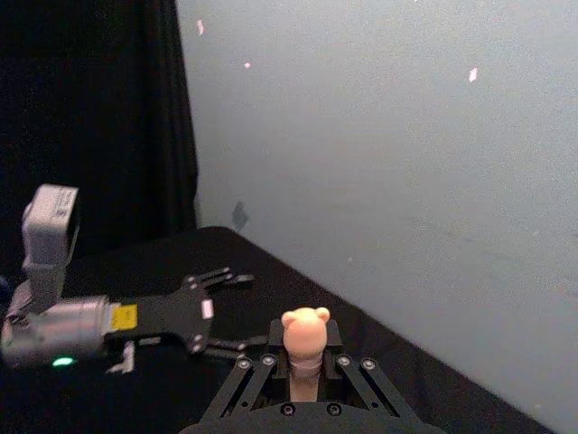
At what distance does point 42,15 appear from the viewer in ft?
2.345

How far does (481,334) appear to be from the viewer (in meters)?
0.432

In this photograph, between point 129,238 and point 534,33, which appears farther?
point 129,238

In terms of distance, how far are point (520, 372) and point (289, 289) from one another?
1.148 feet

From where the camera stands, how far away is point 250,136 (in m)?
0.725

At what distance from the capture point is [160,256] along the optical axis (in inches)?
28.97

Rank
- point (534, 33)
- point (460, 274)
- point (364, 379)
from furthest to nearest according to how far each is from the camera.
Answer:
point (460, 274), point (534, 33), point (364, 379)

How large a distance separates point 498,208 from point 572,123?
4.07 inches

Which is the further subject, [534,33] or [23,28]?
[23,28]

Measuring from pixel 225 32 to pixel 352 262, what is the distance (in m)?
0.522

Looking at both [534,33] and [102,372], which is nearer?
[534,33]

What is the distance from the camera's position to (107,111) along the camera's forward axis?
836mm

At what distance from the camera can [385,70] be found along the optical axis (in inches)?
17.95

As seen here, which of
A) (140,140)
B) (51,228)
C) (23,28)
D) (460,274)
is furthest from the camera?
(140,140)

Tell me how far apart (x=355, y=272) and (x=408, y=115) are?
258 mm

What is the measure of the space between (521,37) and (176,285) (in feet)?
1.946

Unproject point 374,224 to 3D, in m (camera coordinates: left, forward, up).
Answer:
(-0.129, 0.526, -0.011)

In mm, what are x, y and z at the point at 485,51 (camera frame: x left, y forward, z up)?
(-204, 363, 171)

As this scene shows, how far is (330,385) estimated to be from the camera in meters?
0.131

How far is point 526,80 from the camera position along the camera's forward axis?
0.341 meters

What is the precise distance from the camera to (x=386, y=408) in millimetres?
115

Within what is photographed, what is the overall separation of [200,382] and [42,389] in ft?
0.603

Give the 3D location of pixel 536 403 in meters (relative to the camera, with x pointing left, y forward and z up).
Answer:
(-0.282, 0.398, -0.211)
